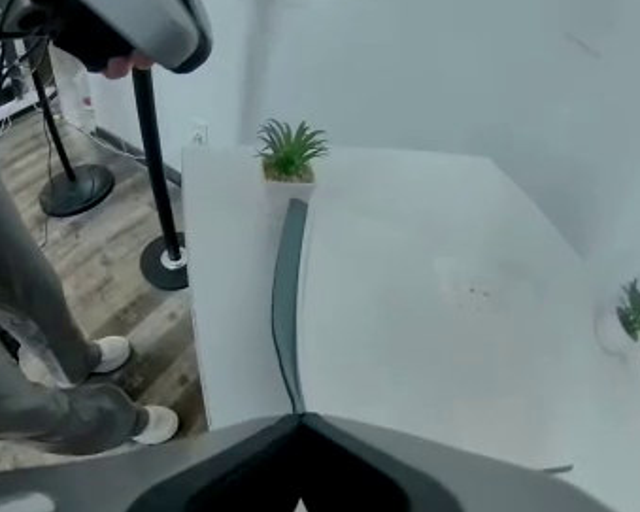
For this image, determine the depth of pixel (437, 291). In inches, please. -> 10.2 inches.
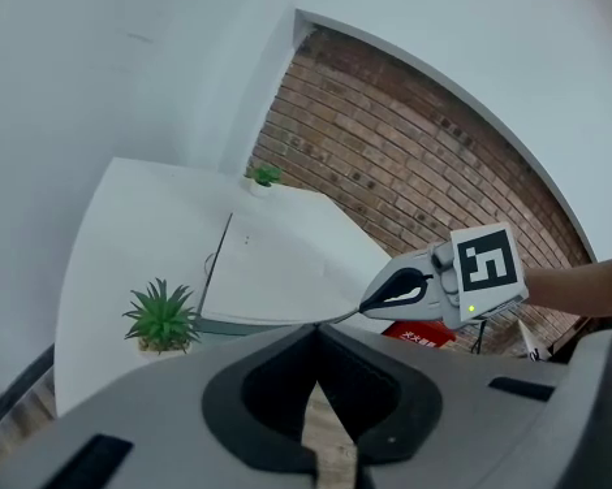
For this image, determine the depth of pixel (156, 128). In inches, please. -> 20.3 inches.
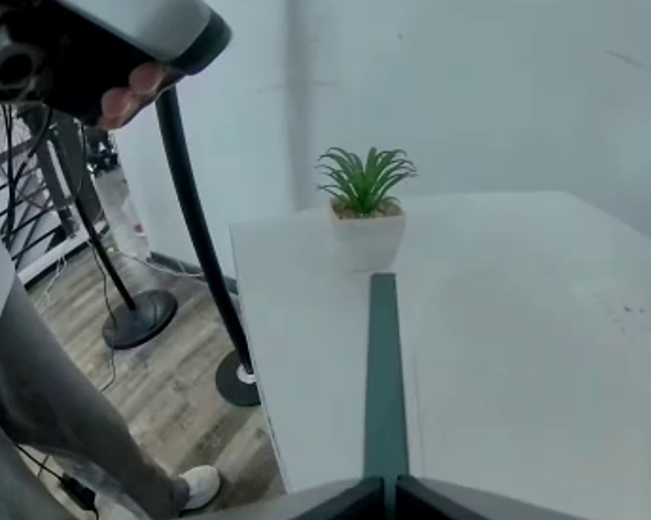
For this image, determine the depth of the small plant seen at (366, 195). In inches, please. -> 8.2 inches.
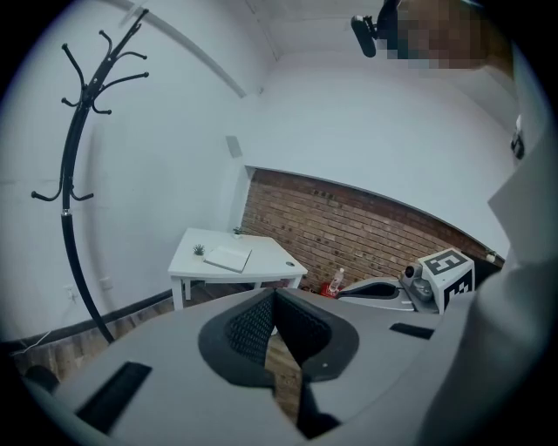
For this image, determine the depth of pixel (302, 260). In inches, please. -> 50.0 inches.
